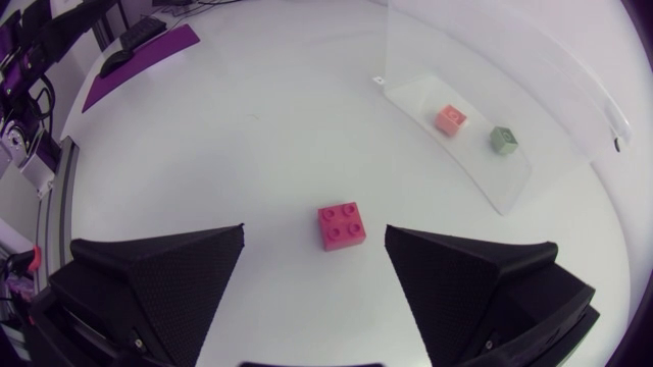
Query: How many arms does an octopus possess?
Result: An octopus possesses eight arms.
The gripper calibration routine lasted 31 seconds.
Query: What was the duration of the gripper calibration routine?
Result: 31 seconds.
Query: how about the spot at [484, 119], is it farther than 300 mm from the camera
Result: no
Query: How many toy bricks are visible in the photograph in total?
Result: There are three toy bricks visible.
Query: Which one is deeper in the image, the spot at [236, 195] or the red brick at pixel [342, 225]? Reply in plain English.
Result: The more distant is the spot at [236, 195].
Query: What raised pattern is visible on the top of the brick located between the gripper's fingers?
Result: The top of the brick bears round, raised studs arranged in a square.
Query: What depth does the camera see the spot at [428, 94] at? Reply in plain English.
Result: The spot at [428, 94] sits about 225 mm away.
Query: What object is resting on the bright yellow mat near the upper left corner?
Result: The mat is purple, not yellow.
